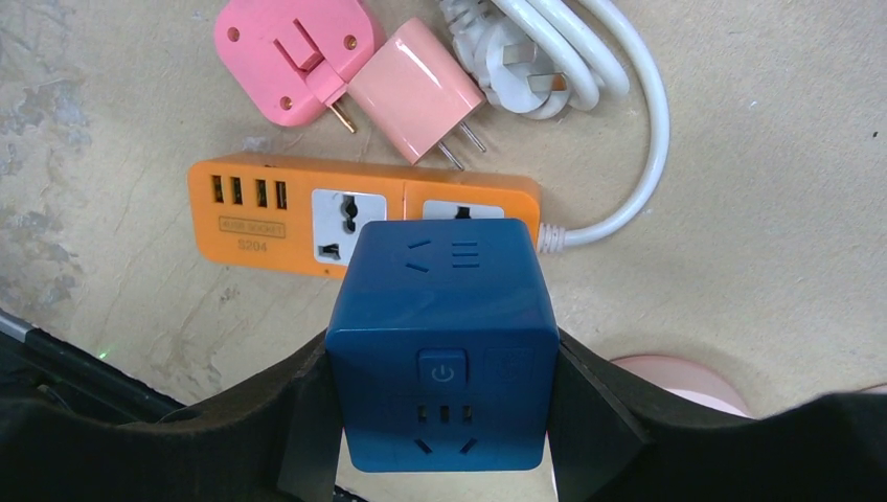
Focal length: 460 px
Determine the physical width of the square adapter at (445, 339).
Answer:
5.7 centimeters.
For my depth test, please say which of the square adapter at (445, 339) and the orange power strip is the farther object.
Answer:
The orange power strip.
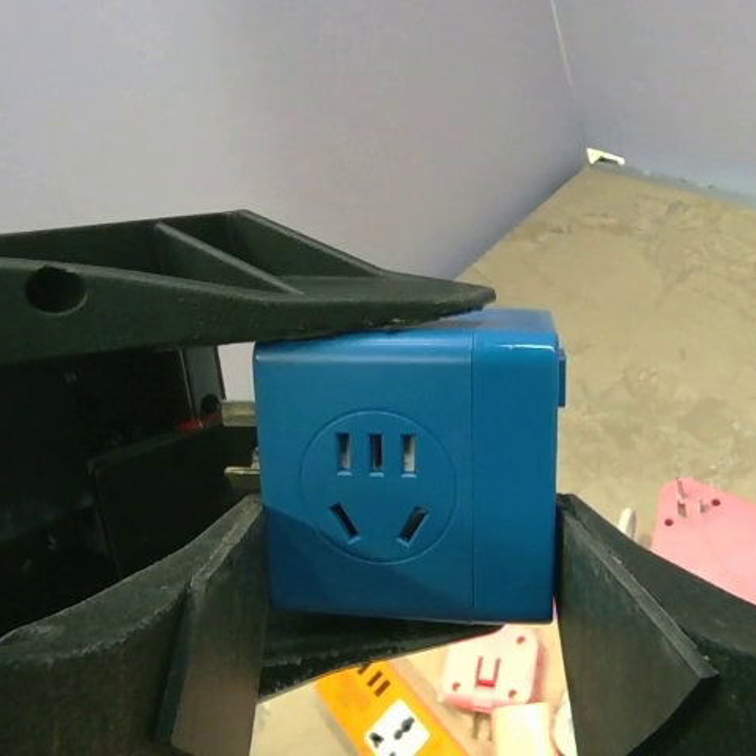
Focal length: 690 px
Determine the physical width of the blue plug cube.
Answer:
5.6 centimeters.
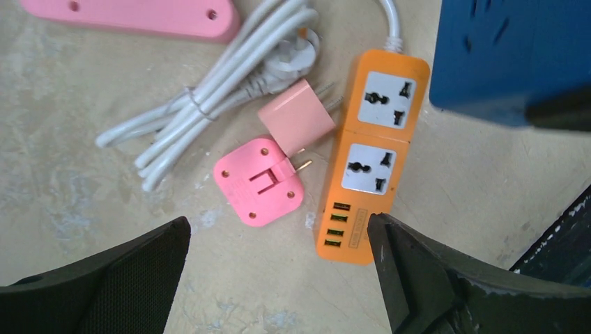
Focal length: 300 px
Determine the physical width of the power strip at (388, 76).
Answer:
5.1 centimeters.
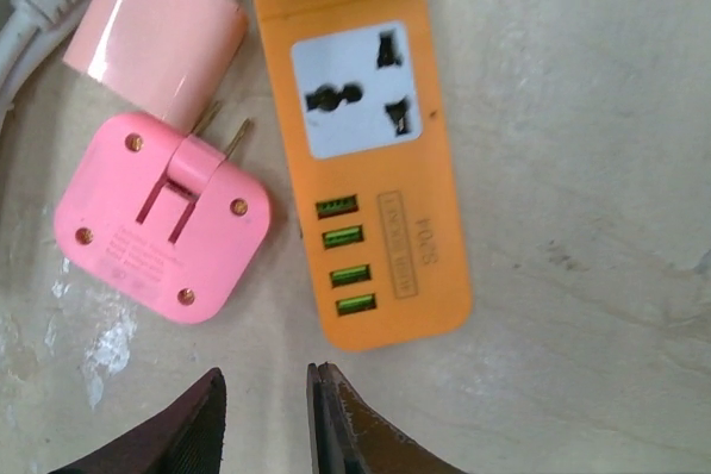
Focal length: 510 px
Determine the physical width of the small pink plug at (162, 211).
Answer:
6.4 centimeters.
